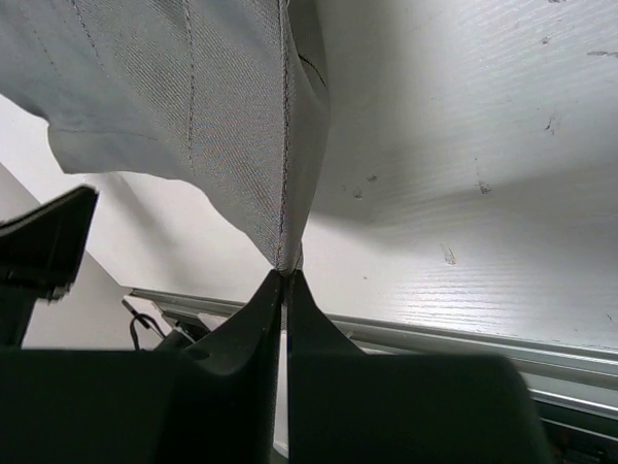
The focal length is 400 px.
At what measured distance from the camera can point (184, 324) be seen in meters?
0.631

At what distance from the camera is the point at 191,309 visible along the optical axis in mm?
574

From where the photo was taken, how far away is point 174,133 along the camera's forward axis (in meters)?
0.226

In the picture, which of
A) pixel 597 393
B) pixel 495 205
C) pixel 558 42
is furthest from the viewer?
pixel 597 393

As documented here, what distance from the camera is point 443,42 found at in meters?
0.128

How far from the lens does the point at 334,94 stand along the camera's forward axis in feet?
0.548

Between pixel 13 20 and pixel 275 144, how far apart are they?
22.3 cm

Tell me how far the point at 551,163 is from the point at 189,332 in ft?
1.940

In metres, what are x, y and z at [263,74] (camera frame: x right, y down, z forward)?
(-0.020, -0.068, 0.173)

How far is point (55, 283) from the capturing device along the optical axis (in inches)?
13.72

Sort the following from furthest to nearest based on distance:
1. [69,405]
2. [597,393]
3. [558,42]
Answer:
[597,393], [558,42], [69,405]

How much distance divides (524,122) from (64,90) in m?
0.313

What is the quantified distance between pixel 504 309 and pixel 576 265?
0.048m

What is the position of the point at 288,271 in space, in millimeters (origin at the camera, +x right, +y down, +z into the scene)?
(-7, 14, 140)

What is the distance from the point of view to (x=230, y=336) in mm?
85

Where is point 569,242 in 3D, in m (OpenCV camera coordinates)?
(0.096, 0.004, 0.149)

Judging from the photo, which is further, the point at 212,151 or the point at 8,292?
the point at 8,292

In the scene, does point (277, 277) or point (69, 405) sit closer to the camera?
point (69, 405)

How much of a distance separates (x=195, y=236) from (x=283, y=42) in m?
0.259

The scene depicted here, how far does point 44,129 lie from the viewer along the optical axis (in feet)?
1.418

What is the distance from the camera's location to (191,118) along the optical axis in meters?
0.212

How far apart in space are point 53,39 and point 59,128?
115mm

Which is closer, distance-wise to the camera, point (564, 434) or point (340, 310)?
point (564, 434)
